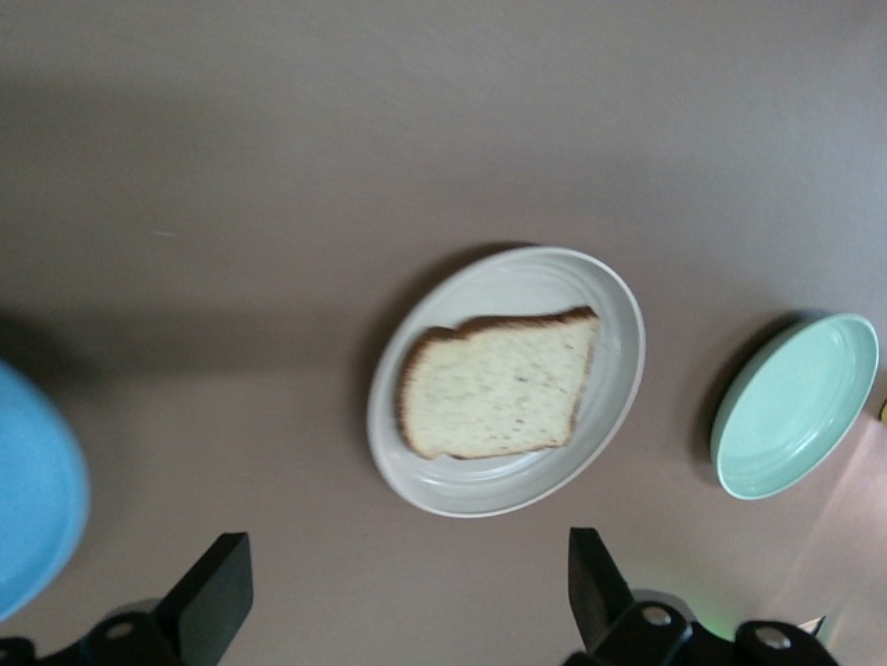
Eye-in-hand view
### Tell me the coordinates of the bread slice in the camera's frame of reference, where the axes are x right, y down, z forward, in cm.
(2.8, 3.2, 35.3)

